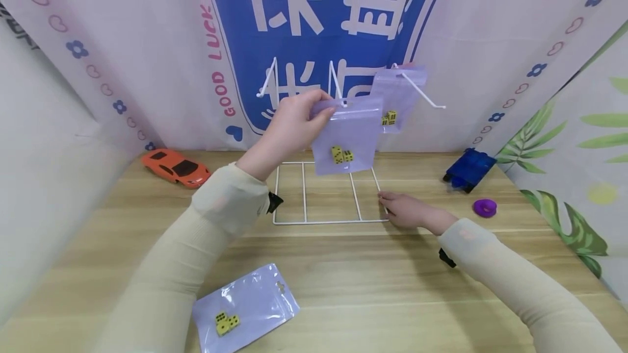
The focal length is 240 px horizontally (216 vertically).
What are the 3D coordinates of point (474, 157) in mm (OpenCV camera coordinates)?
(423, -60, 652)

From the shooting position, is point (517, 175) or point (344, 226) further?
point (517, 175)

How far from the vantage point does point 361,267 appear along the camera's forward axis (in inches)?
17.23

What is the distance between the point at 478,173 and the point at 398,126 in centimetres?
26.9

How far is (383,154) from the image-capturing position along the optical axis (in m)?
0.701

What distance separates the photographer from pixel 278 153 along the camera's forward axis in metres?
0.269

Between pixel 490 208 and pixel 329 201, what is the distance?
35.7cm

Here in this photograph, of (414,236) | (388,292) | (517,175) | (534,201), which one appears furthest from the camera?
(517,175)

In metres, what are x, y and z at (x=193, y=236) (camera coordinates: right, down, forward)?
(-0.130, 0.067, 0.241)

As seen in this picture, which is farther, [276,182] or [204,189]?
[276,182]

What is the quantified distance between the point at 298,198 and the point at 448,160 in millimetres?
468

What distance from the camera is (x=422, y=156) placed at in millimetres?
706

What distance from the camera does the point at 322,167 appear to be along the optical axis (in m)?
0.382

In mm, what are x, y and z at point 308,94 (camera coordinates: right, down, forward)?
(-16, -108, 278)

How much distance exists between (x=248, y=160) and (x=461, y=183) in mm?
532

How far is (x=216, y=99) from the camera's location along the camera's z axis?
53.9 centimetres

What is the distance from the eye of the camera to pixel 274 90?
1.641 ft

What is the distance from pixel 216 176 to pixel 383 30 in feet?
1.288

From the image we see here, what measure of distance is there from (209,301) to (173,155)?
389 mm

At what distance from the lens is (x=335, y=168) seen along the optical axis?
390 millimetres

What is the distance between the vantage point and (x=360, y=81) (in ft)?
1.703

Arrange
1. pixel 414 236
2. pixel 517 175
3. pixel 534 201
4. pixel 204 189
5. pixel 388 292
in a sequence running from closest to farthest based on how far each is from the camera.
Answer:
pixel 204 189
pixel 388 292
pixel 414 236
pixel 534 201
pixel 517 175
